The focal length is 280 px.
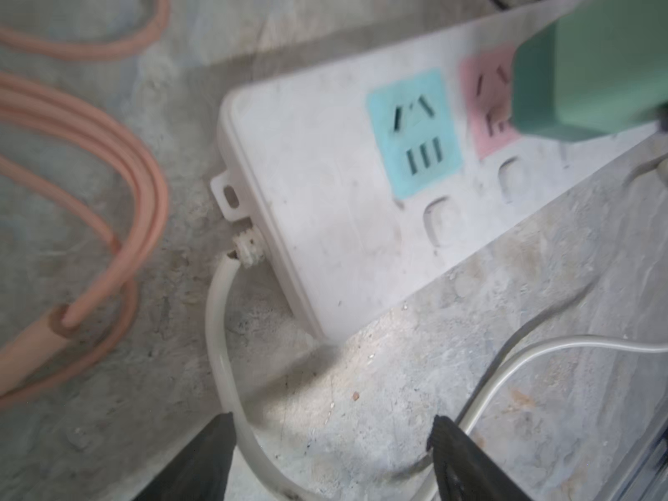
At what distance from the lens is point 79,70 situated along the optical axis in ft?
0.288

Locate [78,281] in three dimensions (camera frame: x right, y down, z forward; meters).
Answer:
(-0.082, 0.009, 0.089)

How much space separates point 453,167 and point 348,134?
0.044 metres

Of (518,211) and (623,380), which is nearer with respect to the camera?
(518,211)

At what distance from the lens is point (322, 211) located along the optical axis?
0.286 feet

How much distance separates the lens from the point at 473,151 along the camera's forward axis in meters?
0.111

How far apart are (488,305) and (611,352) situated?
152mm

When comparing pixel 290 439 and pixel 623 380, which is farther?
pixel 623 380

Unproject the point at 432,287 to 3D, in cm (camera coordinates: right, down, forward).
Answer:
(5.2, 1.8, 14.5)

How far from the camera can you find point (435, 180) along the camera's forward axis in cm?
10.4

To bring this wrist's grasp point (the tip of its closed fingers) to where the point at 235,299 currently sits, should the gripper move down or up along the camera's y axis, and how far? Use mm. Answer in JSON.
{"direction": "up", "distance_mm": 38}

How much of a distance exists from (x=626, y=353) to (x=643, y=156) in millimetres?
148

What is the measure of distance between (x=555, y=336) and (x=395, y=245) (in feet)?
0.559

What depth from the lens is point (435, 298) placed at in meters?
0.146

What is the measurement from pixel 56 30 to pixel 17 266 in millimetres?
66

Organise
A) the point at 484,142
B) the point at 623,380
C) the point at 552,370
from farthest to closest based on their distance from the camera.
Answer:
the point at 623,380
the point at 552,370
the point at 484,142

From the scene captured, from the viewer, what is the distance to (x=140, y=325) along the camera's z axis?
3.77 inches

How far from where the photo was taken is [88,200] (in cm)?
8.9

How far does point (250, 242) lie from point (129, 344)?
0.054 meters

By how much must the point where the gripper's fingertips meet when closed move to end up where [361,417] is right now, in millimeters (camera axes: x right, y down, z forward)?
(14, 20, 40)

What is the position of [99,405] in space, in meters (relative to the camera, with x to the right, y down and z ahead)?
(-0.079, 0.049, 0.092)

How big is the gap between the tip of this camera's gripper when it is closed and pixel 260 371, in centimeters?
3.7

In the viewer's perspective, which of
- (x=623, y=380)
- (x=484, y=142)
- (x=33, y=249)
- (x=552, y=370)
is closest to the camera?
(x=33, y=249)

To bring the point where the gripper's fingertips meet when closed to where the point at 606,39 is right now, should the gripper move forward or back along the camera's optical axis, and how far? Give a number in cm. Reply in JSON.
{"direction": "back", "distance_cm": 2.0}

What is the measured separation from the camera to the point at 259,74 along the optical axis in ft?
0.356

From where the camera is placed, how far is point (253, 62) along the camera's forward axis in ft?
0.352

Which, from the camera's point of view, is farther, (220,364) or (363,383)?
(363,383)
